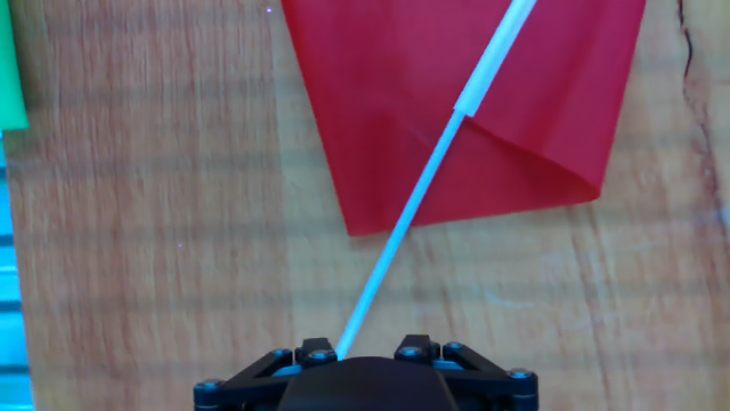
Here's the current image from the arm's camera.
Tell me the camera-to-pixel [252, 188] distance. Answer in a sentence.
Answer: From the viewpoint of this photo, pixel [252, 188] is 29.2 centimeters away.
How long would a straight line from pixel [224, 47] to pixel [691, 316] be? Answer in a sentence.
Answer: The vector from pixel [224, 47] to pixel [691, 316] has a length of 29.5 centimeters.
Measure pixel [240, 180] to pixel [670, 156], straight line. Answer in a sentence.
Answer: As the crow flies, pixel [240, 180] to pixel [670, 156] is 23.3 centimeters.
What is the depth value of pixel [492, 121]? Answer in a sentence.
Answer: The distance between the lens and pixel [492, 121] is 27.6 centimeters.
